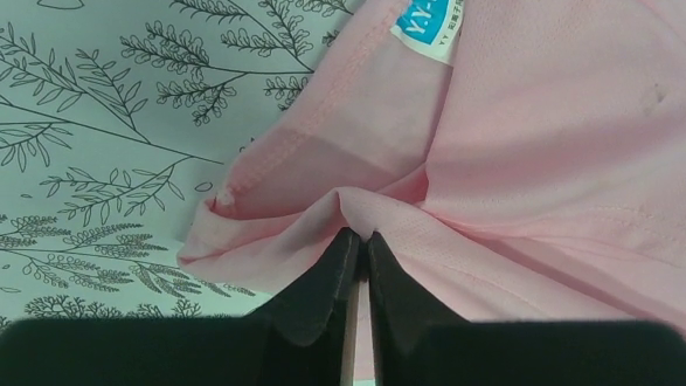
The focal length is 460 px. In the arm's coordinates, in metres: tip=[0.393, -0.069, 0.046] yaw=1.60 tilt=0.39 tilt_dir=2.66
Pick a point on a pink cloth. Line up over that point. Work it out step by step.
Pink cloth: at (556, 177)
Where the gripper would land: (360, 239)
Offset right in the picture ≈ 0.080 m
Offset up in the picture ≈ 0.005 m
Picture right, in the arm's axes = (cos(yaw), sin(yaw)) = (cos(1.60), sin(1.60)) = (-0.029, 1.000)
Picture up, in the arm's axes = (-sin(yaw), cos(yaw)) = (-1.000, -0.029)
Move = offset right × picture right + offset up × picture up = 0.080 × (-0.029, 1.000) + 0.005 × (-1.000, -0.029) = (-0.007, 0.080) m
Goal = tip + move = (0.393, -0.069) + (-0.007, 0.080) = (0.386, 0.011) m
Length of the move = √((-0.007)² + 0.080²) = 0.080 m
Lined up before moving (within 0.02 m)? 0.080 ≥ 0.02, so no
